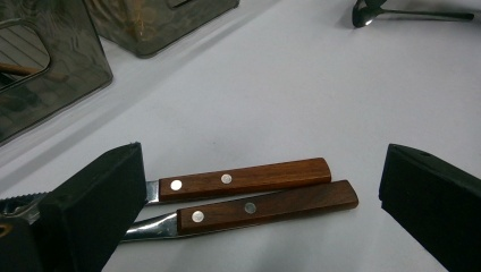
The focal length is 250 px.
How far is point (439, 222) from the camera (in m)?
0.067
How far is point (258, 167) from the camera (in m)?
0.143
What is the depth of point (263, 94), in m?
0.198
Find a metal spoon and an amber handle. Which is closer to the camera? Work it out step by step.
Metal spoon: at (364, 14), depth ~ 27.3 cm
Amber handle: at (321, 198), depth ~ 13.3 cm
Comparison: 13.3 < 27.3
Closer: amber handle
